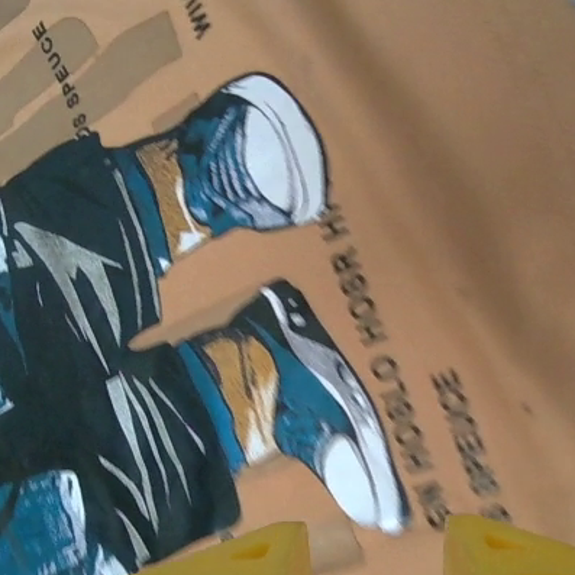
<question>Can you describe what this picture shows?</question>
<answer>A brown paper-like surface printed with dark lettering and an illustration of legs in dark trousers and blue-and-white sneakers, with two yellow gripper tips at the bottom edge.</answer>
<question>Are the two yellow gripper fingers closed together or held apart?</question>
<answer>held apart</answer>
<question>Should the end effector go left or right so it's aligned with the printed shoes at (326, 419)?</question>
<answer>left</answer>
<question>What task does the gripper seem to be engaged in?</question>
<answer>It seems to be approaching a printed brown surface, though the exact task isn't clear.</answer>
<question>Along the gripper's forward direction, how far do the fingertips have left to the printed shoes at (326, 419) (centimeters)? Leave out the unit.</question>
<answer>7.5</answer>
